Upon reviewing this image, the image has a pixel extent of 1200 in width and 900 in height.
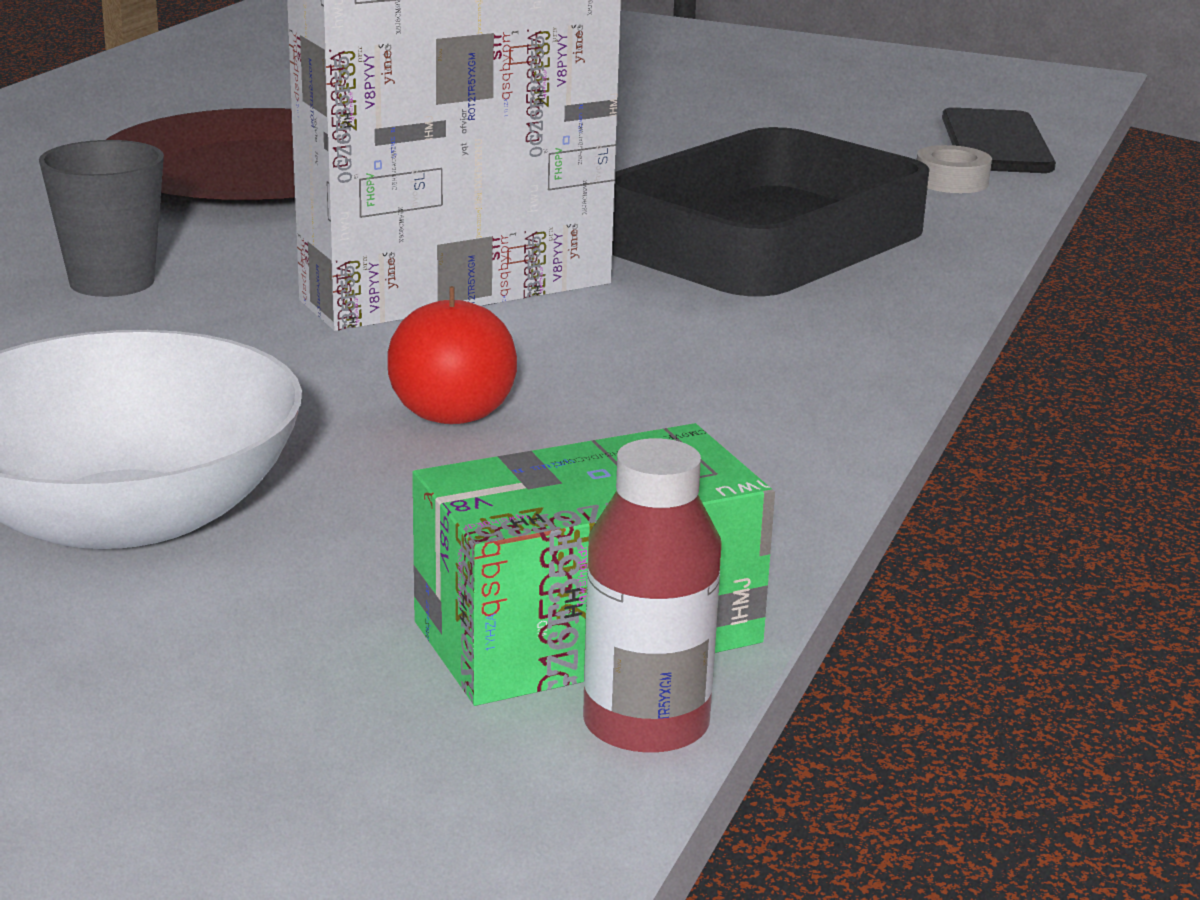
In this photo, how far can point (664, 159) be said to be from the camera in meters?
1.25

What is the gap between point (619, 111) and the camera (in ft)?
4.93

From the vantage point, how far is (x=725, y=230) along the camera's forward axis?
44.69 inches

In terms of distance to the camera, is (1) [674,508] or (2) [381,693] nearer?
(1) [674,508]

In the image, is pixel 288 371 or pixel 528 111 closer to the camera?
pixel 288 371

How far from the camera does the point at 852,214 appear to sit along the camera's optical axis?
46.55 inches

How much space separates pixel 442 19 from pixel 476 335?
7.91 inches

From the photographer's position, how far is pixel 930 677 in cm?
199.0

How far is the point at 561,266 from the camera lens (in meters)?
1.13

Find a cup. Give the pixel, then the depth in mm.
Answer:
[105,213], 1085 mm

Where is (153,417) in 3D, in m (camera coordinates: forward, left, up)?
(0.922, 0.215, 0.016)

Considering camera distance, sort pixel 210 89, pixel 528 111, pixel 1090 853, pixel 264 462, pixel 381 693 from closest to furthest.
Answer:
pixel 381 693 < pixel 264 462 < pixel 528 111 < pixel 210 89 < pixel 1090 853

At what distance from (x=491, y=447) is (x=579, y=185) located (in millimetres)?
234

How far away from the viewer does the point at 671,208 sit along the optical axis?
1.16 metres

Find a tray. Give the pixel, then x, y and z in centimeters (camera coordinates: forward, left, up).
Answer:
(766, 195), at (131.3, -11.4, 17.4)

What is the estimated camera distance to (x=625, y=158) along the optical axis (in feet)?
4.56

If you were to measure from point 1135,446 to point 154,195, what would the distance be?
171.5cm

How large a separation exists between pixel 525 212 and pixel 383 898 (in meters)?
0.55

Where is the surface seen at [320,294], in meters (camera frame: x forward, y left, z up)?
(1.084, 0.158, 0.088)
